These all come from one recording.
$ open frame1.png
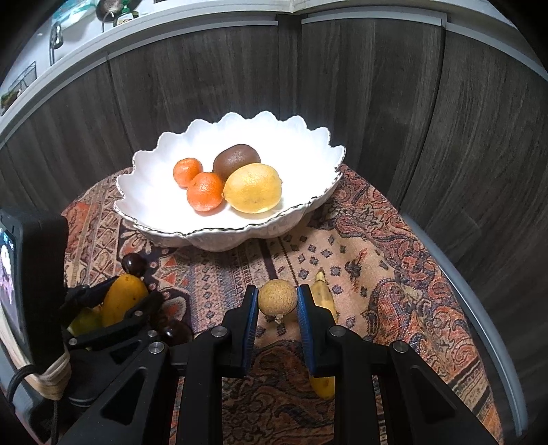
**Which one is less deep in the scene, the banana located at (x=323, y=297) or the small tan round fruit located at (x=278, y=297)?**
The small tan round fruit

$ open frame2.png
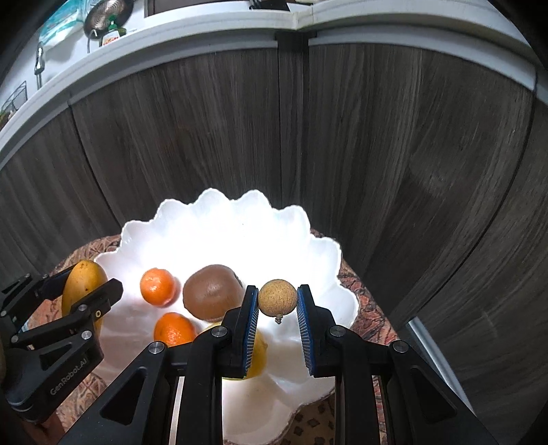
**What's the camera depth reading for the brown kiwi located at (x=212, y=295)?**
Roughly 17.9 centimetres

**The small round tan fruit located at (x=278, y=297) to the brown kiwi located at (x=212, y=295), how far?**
Roughly 9.2 centimetres

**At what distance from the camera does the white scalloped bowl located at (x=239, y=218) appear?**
Roughly 26.4 centimetres

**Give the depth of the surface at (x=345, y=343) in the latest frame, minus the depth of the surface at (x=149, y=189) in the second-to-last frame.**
-17.9 centimetres

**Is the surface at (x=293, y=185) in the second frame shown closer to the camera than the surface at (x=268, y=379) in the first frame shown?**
Nope

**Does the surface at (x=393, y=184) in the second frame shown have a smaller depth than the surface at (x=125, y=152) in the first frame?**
Yep

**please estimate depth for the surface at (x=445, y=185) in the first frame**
Roughly 21.7 centimetres

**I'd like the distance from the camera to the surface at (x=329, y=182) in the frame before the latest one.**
Roughly 19.5 centimetres

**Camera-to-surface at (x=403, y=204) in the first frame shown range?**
Roughly 30.9 centimetres

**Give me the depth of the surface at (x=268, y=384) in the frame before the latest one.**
Roughly 13.0 centimetres

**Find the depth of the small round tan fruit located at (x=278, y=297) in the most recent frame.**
Roughly 11.1 centimetres

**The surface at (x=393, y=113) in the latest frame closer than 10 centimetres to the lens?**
Nope

